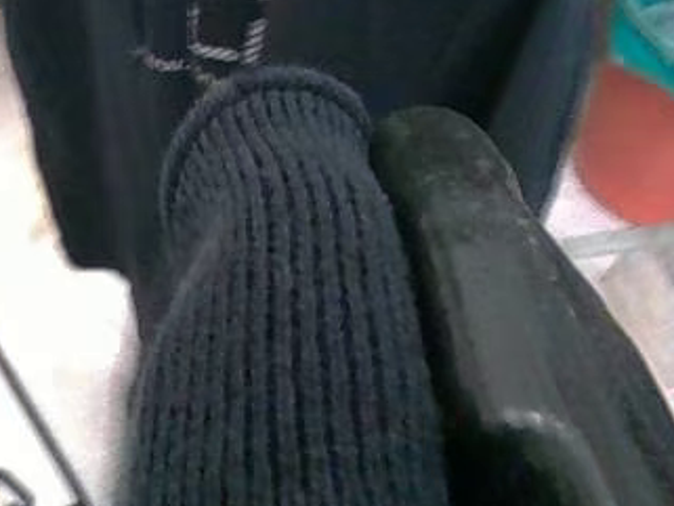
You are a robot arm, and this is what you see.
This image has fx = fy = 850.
Estimate the distance between the camera and pixel (295, 183).
1. 69 mm
2. 151 mm
Answer: 1. 69 mm
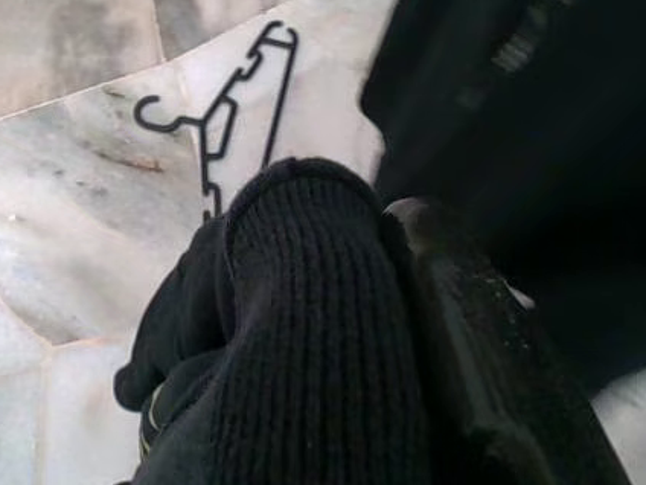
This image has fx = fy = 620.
Estimate the distance between the camera and pixel (32, 221).
1. 701 mm
2. 1273 mm
Answer: 1. 701 mm
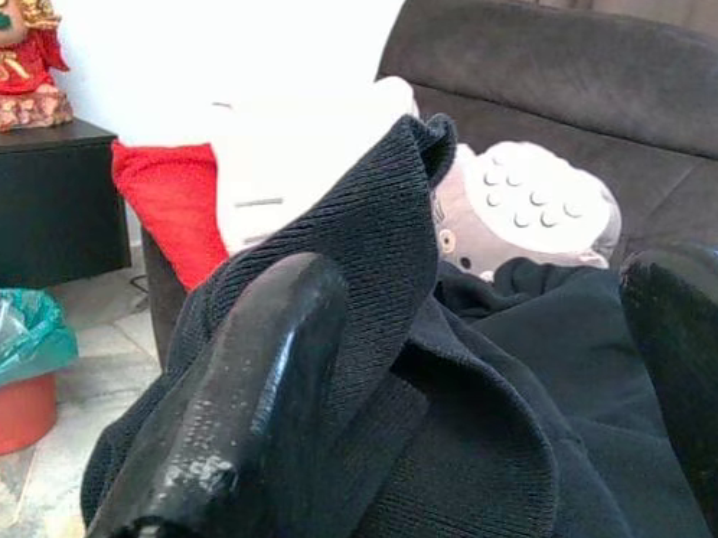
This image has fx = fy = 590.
Estimate the distance between the camera and pixel (359, 261).
1. 62 mm
2. 116 mm
Answer: 2. 116 mm
